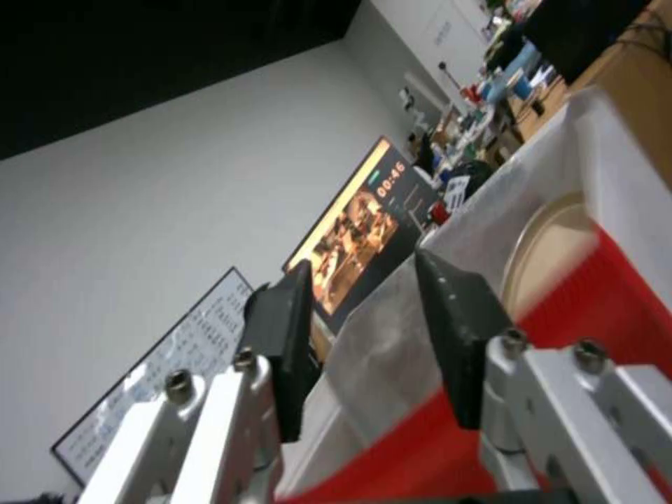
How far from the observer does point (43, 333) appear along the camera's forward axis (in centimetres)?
217.3

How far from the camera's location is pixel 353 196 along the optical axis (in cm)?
144.8

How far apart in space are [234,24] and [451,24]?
319.8cm

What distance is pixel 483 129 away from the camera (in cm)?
258.9

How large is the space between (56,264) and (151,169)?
102.7 cm

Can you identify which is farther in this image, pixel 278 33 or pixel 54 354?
pixel 278 33

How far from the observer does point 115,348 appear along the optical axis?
2.345m

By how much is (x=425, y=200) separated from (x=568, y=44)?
0.721 meters

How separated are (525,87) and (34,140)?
3473 millimetres

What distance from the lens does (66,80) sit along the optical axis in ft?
9.294

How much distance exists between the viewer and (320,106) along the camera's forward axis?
523.1 cm

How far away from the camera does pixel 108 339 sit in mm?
2353

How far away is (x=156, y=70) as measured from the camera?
3451 mm

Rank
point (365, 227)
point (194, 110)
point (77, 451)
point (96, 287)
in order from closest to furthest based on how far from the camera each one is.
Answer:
point (365, 227), point (77, 451), point (96, 287), point (194, 110)

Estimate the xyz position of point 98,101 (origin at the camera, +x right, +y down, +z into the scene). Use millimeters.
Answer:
(-2071, -1015, 3004)

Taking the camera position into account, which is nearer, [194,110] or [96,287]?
[96,287]

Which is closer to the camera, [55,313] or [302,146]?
[55,313]

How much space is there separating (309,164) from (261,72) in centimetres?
131.5

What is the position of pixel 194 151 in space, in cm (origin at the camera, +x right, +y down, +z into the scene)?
(-142.9, -79.7, 352.8)

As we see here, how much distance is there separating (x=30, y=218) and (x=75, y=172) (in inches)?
17.71

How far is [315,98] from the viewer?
5248 mm

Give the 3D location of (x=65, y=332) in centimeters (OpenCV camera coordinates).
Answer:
(-175.9, 38.2, 223.8)

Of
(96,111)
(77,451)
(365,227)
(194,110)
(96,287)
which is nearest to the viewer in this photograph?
(365,227)
